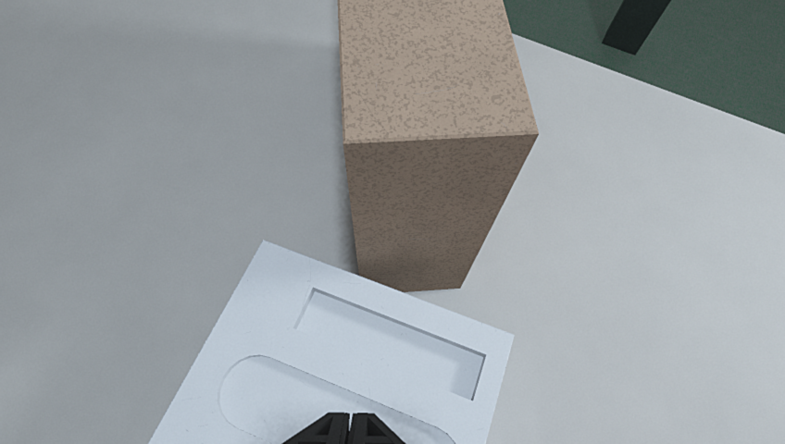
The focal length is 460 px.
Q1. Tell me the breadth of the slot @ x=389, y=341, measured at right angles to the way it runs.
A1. 0.8 inches.

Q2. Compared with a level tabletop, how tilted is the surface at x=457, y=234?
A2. 90 degrees.

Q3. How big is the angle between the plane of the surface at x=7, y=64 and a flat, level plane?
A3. 0 degrees.

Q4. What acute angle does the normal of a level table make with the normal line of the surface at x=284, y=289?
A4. 0 degrees.

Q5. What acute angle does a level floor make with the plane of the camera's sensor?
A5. 26 degrees.

